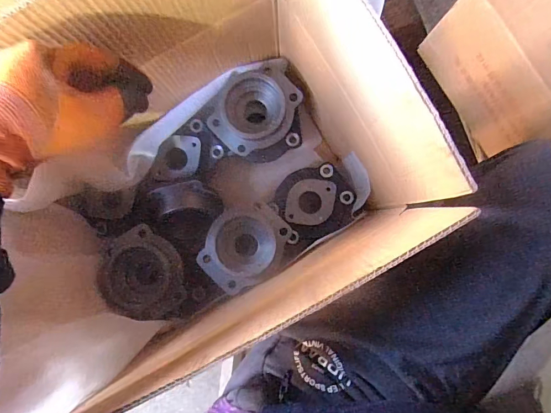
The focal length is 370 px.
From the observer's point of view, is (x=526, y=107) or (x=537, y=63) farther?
(x=526, y=107)

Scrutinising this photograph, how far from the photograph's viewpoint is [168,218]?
0.517 m

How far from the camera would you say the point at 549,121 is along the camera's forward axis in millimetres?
483

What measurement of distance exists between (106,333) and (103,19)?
12.24 inches

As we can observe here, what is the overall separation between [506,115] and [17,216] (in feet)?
2.163

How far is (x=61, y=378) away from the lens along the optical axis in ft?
1.139

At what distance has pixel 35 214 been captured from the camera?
45.6 centimetres

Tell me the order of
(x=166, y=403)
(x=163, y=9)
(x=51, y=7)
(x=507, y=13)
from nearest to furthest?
(x=51, y=7) → (x=163, y=9) → (x=507, y=13) → (x=166, y=403)

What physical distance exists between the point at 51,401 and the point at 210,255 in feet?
0.757

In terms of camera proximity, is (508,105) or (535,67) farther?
(508,105)

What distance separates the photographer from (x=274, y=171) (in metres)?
0.563

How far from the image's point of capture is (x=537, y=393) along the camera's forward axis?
0.747 m

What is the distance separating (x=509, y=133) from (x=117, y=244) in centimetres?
59.0

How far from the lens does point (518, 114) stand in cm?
51.8

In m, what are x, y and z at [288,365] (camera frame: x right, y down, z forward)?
(0.011, 0.136, 0.318)

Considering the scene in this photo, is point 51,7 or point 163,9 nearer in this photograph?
point 51,7

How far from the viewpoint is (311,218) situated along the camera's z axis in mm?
526

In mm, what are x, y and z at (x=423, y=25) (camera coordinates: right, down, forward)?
(262, -321, 654)

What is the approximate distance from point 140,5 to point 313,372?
0.337m

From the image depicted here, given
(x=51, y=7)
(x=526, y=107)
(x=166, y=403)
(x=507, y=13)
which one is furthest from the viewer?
(x=166, y=403)

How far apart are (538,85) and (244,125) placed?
38.0 cm

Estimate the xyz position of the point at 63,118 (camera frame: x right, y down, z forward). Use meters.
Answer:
(-0.145, -0.060, 0.255)

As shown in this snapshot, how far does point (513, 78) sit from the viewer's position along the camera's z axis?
1.608ft
